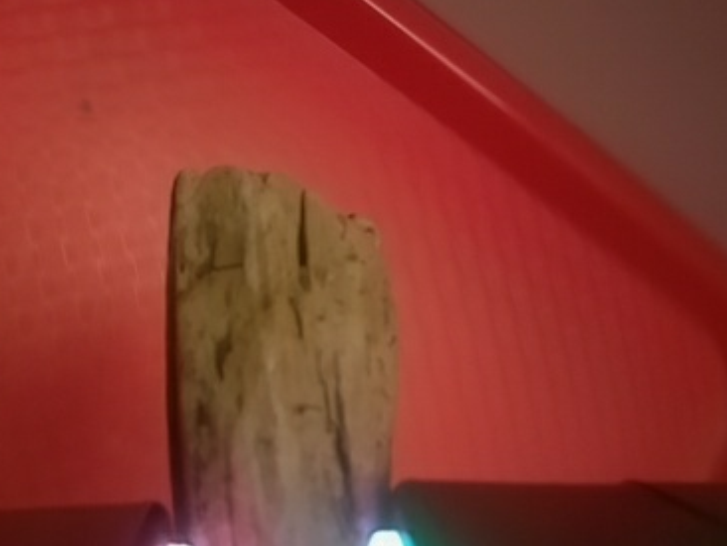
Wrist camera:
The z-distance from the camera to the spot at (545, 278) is 23.1 centimetres.
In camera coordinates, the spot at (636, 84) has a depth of 23.6 centimetres.
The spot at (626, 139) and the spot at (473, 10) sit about 6.8 centimetres from each other.
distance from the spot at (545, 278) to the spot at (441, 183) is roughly 4.9 centimetres
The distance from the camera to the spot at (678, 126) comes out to 24.1 centimetres.
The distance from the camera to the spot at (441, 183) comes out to 21.9 centimetres.
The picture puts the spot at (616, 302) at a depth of 24.1 centimetres.
